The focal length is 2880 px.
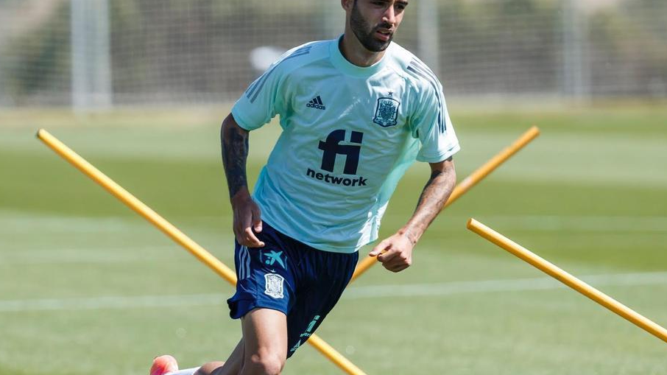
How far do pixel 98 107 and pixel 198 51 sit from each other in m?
2.87

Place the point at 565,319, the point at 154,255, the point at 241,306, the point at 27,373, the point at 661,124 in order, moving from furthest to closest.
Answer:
the point at 661,124 > the point at 154,255 > the point at 565,319 > the point at 27,373 > the point at 241,306

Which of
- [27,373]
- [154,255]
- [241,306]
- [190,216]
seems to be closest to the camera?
[241,306]

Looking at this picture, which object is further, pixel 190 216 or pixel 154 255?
pixel 190 216

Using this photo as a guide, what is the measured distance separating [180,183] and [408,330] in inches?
915

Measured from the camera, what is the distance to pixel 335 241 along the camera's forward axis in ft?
43.8

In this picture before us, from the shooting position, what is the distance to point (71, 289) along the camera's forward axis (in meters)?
26.4

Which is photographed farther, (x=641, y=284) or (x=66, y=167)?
(x=66, y=167)

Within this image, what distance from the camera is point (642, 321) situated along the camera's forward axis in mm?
12542

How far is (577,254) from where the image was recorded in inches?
1198

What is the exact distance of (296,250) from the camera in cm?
1329

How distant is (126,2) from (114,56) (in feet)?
6.33

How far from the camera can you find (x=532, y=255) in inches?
496

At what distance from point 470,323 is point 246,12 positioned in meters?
49.7

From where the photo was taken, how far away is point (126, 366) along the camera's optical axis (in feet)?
65.2

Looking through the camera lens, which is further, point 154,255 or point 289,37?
point 289,37

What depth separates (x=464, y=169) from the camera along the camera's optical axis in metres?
47.5

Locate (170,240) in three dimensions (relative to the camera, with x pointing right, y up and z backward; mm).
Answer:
(-1892, -615, -33367)

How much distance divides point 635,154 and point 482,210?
15.2 metres

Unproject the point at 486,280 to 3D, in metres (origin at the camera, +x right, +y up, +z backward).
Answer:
(1.44, -0.87, -27.04)

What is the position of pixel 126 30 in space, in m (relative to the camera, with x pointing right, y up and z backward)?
(-5.11, 3.86, -70.83)

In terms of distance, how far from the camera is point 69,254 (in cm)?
3110

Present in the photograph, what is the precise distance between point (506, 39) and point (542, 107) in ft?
6.72
